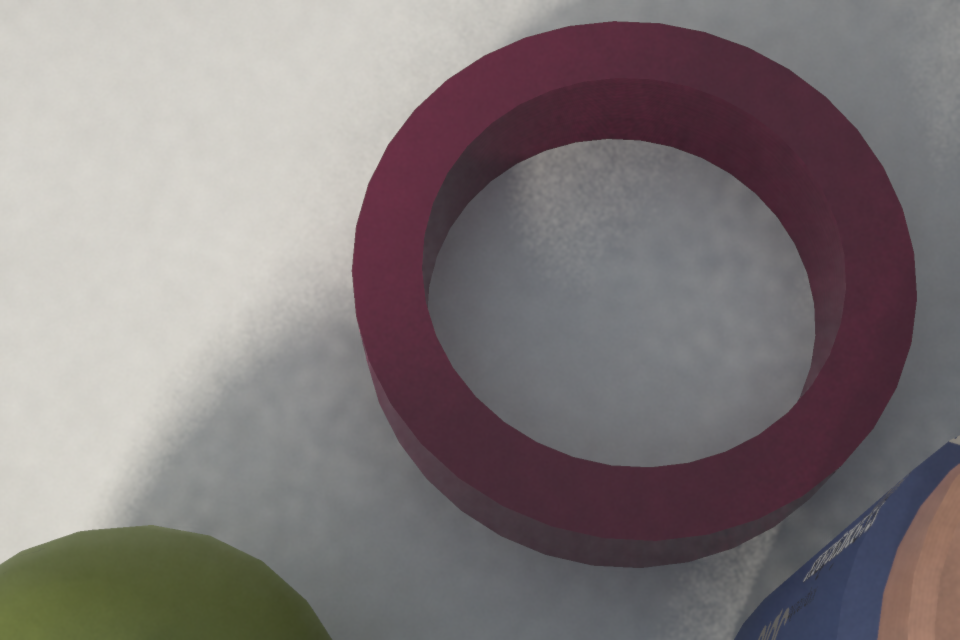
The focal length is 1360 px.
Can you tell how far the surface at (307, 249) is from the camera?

Roughly 0.271m.

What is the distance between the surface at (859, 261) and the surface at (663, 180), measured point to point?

My estimate is 0.048m.

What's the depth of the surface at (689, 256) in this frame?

Approximately 0.271m.

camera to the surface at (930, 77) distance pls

That's 0.285m.

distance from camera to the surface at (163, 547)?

I'd estimate 0.198m.

